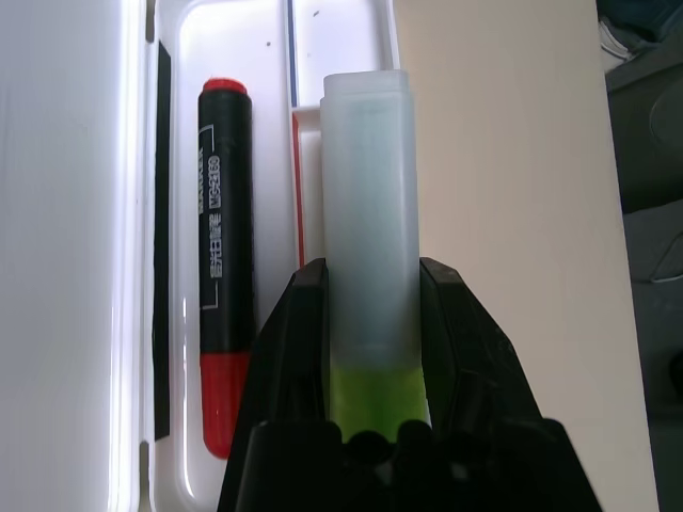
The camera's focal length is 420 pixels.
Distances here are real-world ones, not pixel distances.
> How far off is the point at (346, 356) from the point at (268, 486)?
The distance is about 5.3 centimeters.
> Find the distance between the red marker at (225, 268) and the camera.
The red marker at (225, 268) sits about 13.4 centimeters away.
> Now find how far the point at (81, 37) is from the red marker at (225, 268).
Estimated: 8.3 centimeters.
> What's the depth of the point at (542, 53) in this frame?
I'd estimate 15.7 centimeters.
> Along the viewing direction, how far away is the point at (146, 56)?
Around 15.0 centimeters.
